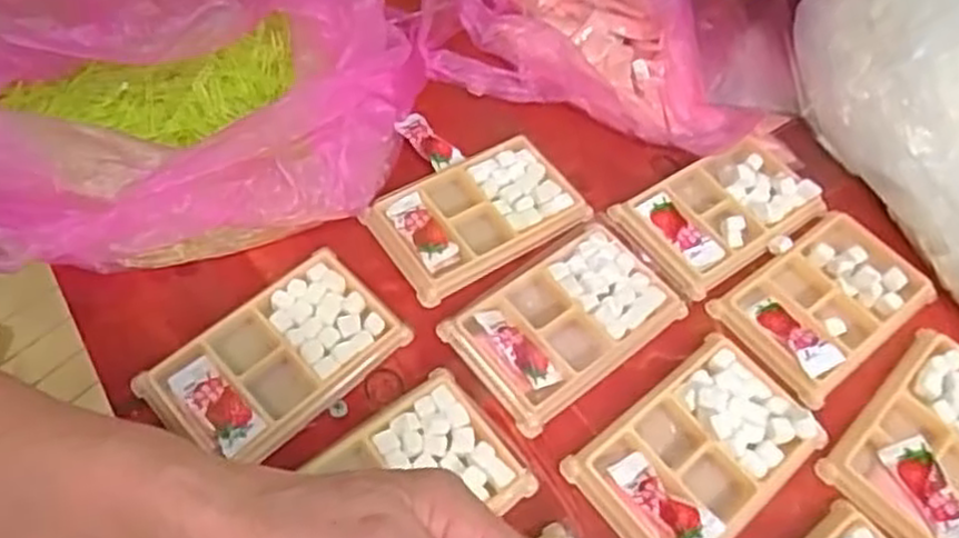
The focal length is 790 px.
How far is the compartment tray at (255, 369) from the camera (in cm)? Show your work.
Opposite edges: (178, 434), (366, 287)
Actual size ≈ 13.4 cm
Apparent size = √((366 − 178)² + (434 − 287)²) = 239 px
Distance = focal length × actual size / apparent size = 790 × 13.4 / 239 = 44.3 cm
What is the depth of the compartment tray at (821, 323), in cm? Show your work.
Opposite edges: (761, 362), (885, 243)
Actual size ≈ 10.8 cm
Apparent size = √((885 − 761)² + (362 − 243)²) = 172 px
Distance = focal length × actual size / apparent size = 790 × 10.8 / 172 = 49.6 cm
